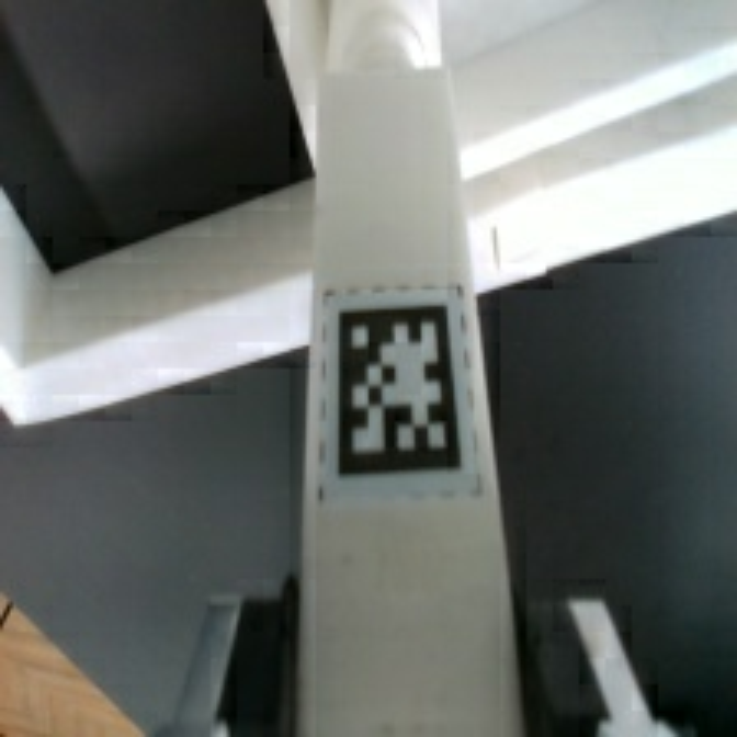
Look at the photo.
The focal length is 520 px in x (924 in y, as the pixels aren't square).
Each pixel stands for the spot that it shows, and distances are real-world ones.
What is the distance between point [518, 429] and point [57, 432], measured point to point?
Best guess: 244mm.
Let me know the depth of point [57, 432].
Roughly 280mm from the viewpoint.
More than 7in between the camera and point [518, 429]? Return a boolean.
true
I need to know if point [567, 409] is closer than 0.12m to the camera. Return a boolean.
false
